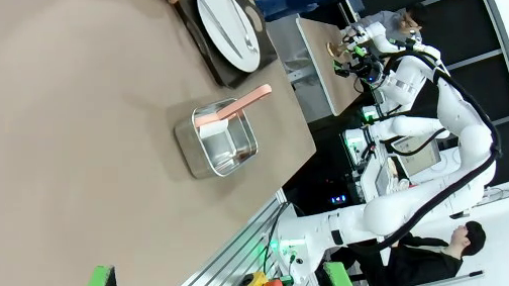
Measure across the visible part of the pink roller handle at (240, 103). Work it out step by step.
Real size ≈ 14.2 cm
Opposite edges: (196, 126), (270, 89)
Size in pixels = √((270 - 196)² + (126 - 89)²) = 83 px
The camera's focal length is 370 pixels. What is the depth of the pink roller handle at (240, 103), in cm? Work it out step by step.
Depth = focal length · real size / size in pixels = 370 · 14.2 / 83 = 63.3 cm
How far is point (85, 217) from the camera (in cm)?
45.5
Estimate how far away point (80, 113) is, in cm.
48.9
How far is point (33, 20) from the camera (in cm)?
45.3
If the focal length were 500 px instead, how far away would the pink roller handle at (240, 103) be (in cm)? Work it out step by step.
Depth = focal length · real size / size in pixels = 500 · 14.2 / 83 = 85.5 cm
